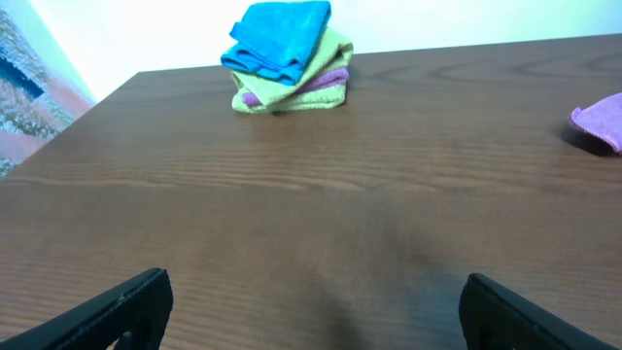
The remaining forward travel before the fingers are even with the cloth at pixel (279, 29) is 407mm.
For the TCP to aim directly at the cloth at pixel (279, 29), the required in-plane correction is 48mm left and 62mm up.
